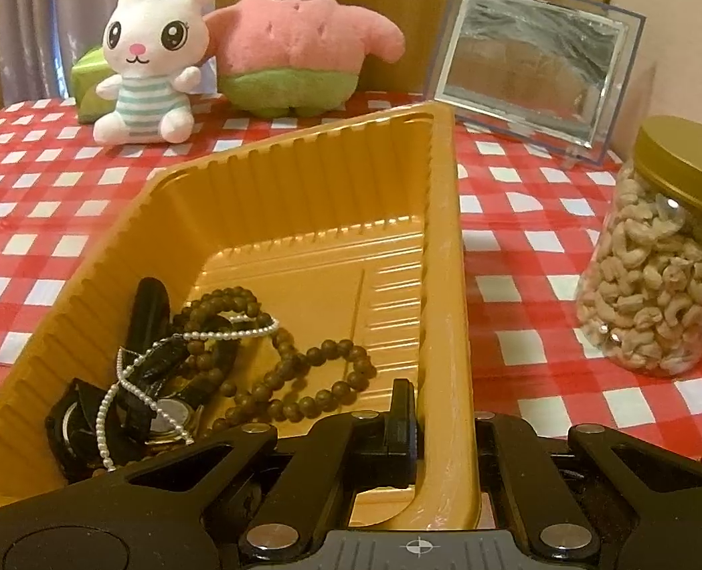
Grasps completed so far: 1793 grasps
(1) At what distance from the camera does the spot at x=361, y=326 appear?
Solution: about 224 mm
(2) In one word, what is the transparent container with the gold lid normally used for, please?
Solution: Storage
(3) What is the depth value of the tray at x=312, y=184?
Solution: about 282 mm
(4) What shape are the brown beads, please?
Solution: The brown beads are round.
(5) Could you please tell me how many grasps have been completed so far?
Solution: So far, 1793 grasps have been completed.
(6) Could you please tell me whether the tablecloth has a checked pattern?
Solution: Yes, the tablecloth has a checked pattern.
